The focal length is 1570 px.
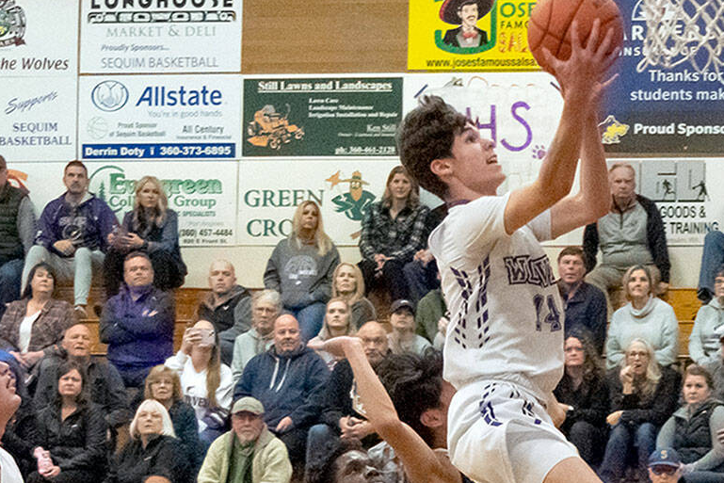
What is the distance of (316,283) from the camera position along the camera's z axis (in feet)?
43.6

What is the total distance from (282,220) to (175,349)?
191 centimetres

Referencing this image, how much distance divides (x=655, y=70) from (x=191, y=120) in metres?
4.45

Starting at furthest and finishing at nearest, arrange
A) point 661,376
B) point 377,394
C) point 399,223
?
point 399,223 > point 661,376 > point 377,394

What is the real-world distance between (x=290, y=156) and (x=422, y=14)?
187 centimetres

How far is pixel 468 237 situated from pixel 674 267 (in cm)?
981

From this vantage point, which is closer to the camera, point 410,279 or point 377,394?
point 377,394

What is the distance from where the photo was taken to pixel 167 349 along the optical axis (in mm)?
13062

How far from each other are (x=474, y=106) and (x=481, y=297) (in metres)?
10.0

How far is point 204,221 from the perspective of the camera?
15.1 m

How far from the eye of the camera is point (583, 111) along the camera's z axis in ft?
14.0

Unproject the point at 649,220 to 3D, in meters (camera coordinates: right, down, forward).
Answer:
(2.42, -0.17, 13.24)

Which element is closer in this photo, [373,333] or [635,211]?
[373,333]

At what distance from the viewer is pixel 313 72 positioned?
15.3 metres

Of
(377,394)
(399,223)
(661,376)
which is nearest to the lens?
(377,394)

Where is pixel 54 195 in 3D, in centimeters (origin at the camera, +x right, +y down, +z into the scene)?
(-298, -45, 1528)

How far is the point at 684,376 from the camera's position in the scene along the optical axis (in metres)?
11.3

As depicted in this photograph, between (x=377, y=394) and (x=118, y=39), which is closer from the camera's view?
(x=377, y=394)

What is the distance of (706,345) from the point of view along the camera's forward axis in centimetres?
1217

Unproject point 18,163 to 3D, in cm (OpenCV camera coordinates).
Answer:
(-336, -76, 1544)

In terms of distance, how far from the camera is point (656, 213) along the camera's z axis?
1331 cm

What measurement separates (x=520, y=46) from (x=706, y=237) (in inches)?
104

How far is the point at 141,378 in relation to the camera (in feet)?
42.1
